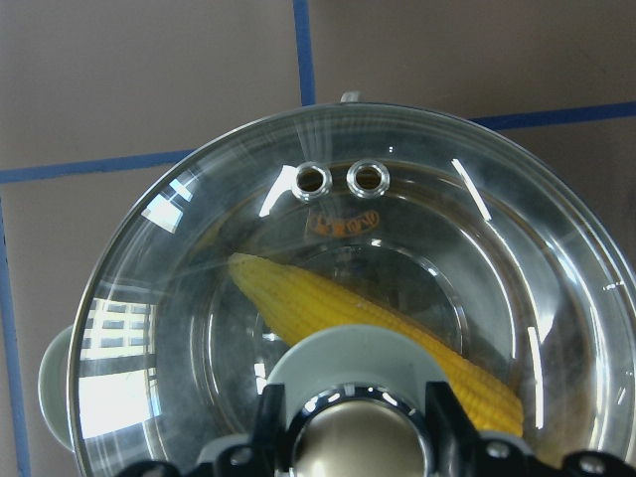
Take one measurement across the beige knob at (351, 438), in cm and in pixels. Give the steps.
Physical size ≈ 3.3 cm
Endpoints: (300, 438), (417, 438)
Size in pixels = 417 - 300 = 117 px
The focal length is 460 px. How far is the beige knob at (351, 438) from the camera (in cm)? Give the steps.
Distance = focal length · physical size / size in pixels = 460 · 3.3 / 117 = 13.0 cm
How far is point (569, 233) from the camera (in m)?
0.196
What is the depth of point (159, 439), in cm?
21.6
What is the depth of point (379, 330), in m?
0.159
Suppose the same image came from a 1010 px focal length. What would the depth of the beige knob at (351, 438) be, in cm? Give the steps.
Distance = focal length · physical size / size in pixels = 1010 · 3.3 / 117 = 28.5 cm
